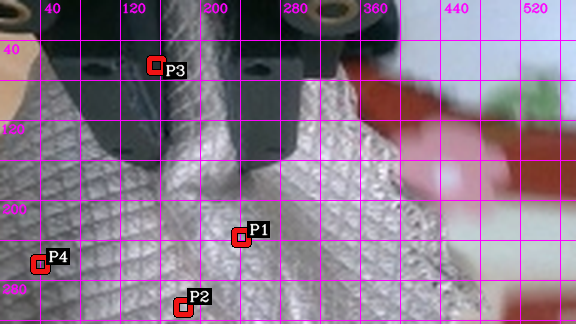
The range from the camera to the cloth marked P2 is 102 millimetres.
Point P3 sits 89 millimetres from the camera.
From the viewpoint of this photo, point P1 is 99 millimetres away.
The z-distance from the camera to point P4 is 96 millimetres.
